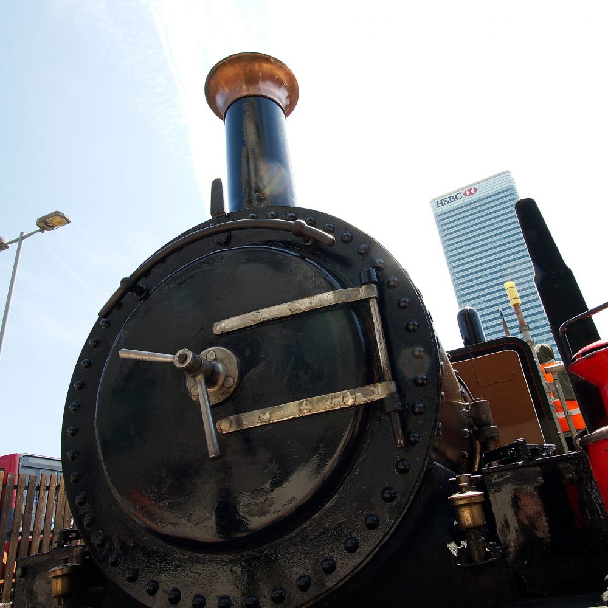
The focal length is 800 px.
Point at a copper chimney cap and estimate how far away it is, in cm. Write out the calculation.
Location: (250, 82)
Endpoints: (205, 83), (296, 81)
Apparent size = √((296 − 205)² + (83 − 81)²) = 91 px
Actual size ≈ 45.7 cm
Distance from the camera = focal length × actual size / apparent size = 800 × 45.7 / 91 = 401.8 cm
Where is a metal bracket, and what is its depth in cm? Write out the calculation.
Location: (219, 211)
Endpoints: (215, 179), (222, 244)
Apparent size = √((222 − 215)² + (244 − 179)²) = 65 px
Actual size ≈ 25.9 cm
Distance from the camera = focal length × actual size / apparent size = 800 × 25.9 / 65 = 318.8 cm
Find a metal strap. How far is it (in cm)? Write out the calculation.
Location: (307, 407)
Endpoints: (216, 427), (396, 386)
Apparent size = √((396 − 216)² + (427 − 386)²) = 185 px
Actual size ≈ 61.5 cm
Distance from the camera = focal length × actual size / apparent size = 800 × 61.5 / 185 = 265.9 cm
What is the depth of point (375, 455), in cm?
264.9
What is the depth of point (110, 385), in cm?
298.4
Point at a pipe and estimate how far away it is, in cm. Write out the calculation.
Location: (255, 127)
Endpoints: (246, 53), (263, 206)
Apparent size = √((263 − 246)² + (206 − 53)²) = 154 px
Actual size ≈ 75.1 cm
Distance from the camera = focal length × actual size / apparent size = 800 × 75.1 / 154 = 390.1 cm
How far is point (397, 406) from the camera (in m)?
2.628
